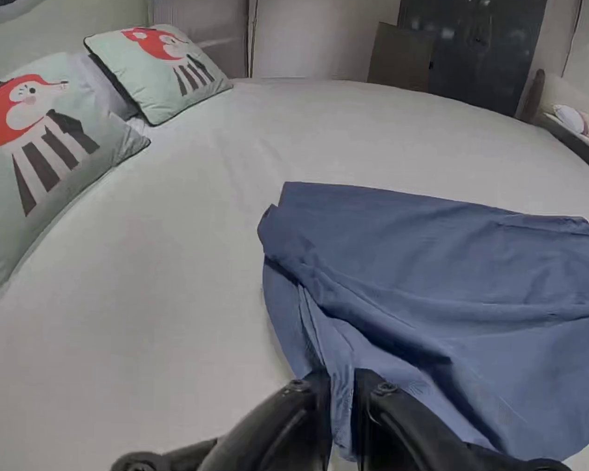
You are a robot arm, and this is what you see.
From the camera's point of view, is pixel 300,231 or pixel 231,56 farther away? Pixel 231,56.
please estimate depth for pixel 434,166 Approximately 38.7 cm.
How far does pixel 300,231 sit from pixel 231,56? Approximately 230.5 cm.
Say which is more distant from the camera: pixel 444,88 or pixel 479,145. Pixel 444,88.
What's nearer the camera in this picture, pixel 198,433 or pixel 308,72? Pixel 198,433.
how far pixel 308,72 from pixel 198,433 Approximately 267.6 cm.
